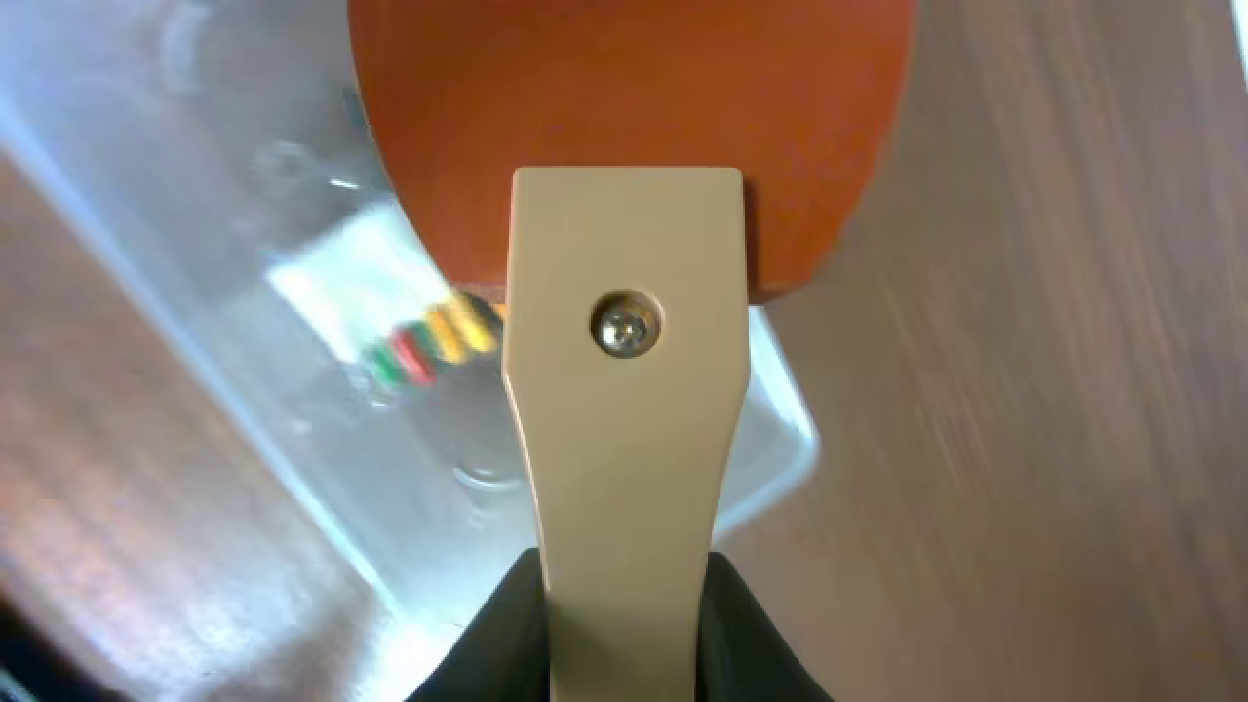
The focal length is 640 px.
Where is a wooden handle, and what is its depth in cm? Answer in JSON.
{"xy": [630, 233], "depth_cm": 7.9}
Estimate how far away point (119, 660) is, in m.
0.346
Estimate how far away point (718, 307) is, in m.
0.078
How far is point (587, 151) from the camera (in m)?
0.080
